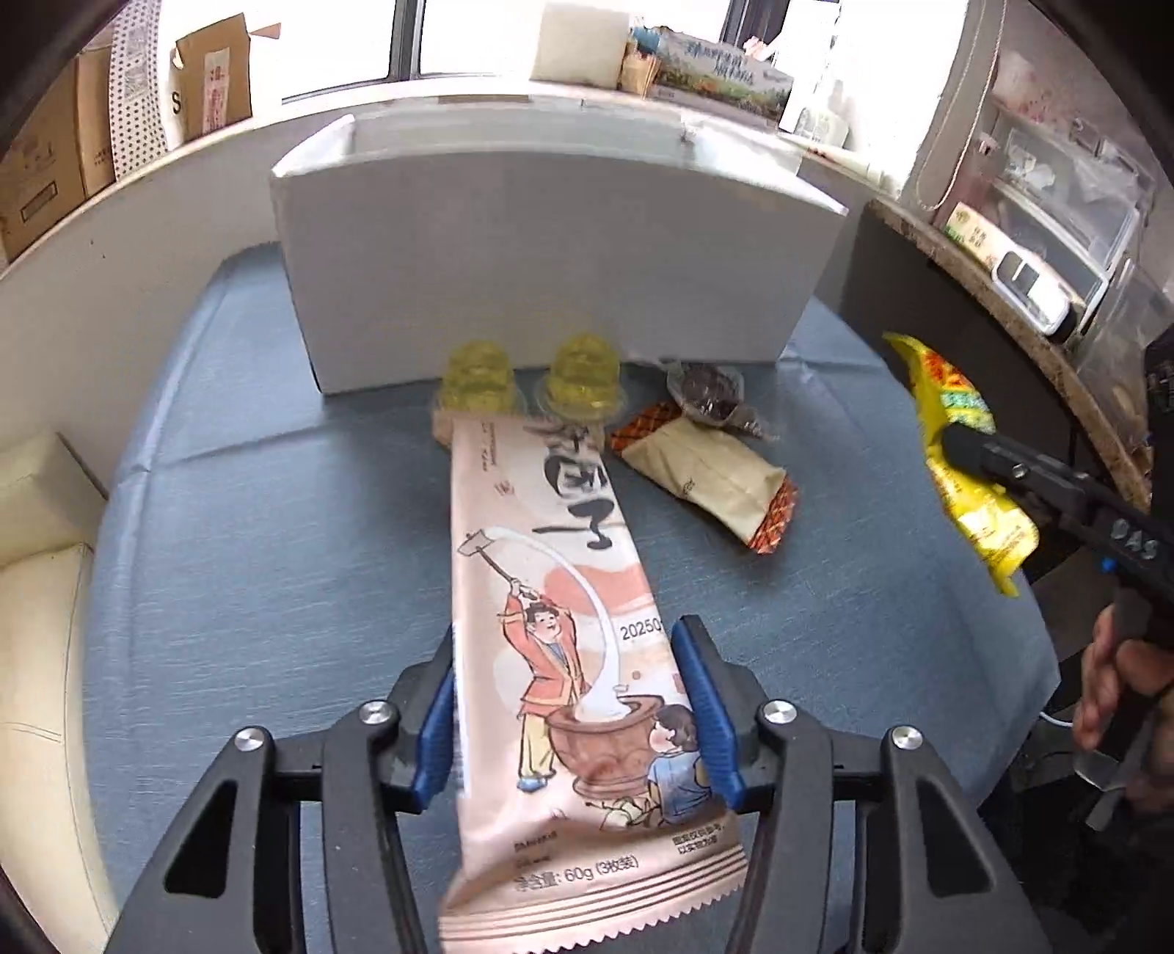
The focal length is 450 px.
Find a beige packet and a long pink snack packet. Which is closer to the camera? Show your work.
Beige packet: at (706, 468), depth ~ 18.7 cm
Long pink snack packet: at (596, 829), depth ~ 7.2 cm
Compare the depths: 7.2 < 18.7
Closer to the camera: long pink snack packet
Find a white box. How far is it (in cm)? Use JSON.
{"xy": [434, 223], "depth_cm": 14.9}
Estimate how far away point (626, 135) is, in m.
0.280
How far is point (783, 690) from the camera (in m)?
0.155
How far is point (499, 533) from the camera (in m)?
0.125
